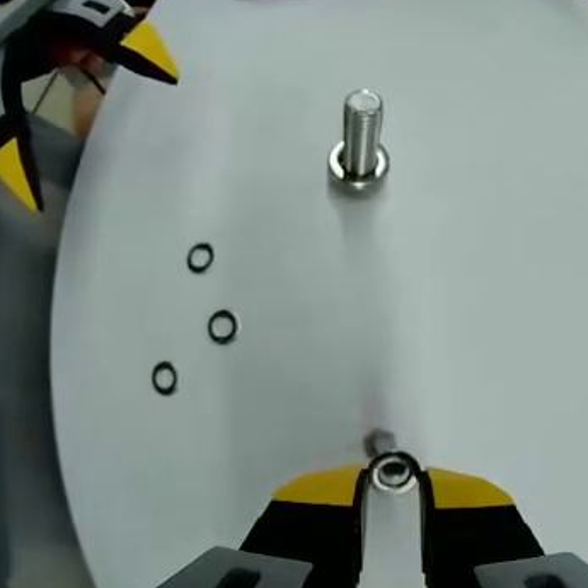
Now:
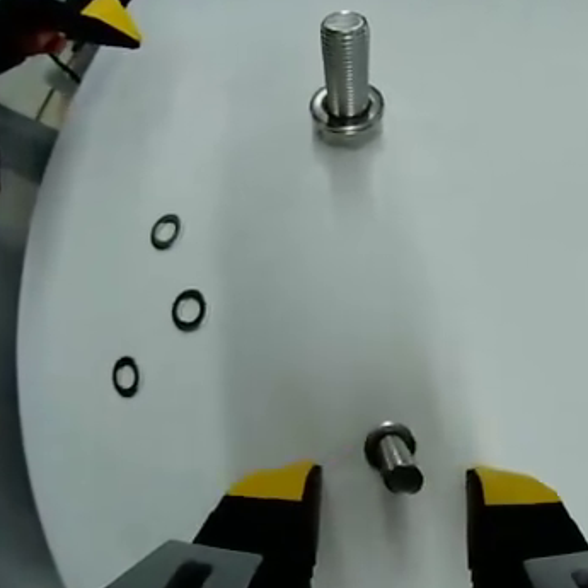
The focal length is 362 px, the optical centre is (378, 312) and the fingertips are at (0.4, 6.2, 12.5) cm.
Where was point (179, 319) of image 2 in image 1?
[214, 333]
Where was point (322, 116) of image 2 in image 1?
[337, 171]
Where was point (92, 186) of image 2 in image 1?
[124, 204]
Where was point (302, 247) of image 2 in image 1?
[317, 282]
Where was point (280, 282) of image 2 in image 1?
[298, 309]
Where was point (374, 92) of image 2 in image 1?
[382, 151]
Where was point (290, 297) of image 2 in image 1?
[306, 322]
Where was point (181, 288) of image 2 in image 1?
[215, 308]
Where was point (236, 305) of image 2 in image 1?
[259, 326]
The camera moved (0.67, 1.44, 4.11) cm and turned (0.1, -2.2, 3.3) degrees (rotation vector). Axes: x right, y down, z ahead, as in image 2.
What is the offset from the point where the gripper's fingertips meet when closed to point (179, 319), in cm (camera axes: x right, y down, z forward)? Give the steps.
Same point in image 1: (214, 333)
Lens distortion: too large to triangulate
Depth by eye ≈ 14.5 cm
Right of the camera ≈ -9.0 cm
Down from the camera ≈ 0.3 cm
From the fingertips = (right, down, depth) - fingertips = (-9.0, 0.3, 14.5) - (0.4, 6.2, 12.5) = (-9.4, -5.9, 2.0) cm
Would the fingertips close on that exact spot? no
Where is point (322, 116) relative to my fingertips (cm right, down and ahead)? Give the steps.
Same point in image 1: (337, 171)
Lens distortion: too large to triangulate
Depth by eye ≈ 15.3 cm
Right of the camera ≈ -2.7 cm
Down from the camera ≈ -9.3 cm
From the fingertips = (right, down, depth) - fingertips = (-2.7, -9.3, 15.3) - (0.4, 6.2, 12.5) = (-3.1, -15.5, 2.8) cm
Would the fingertips close on that exact spot? no
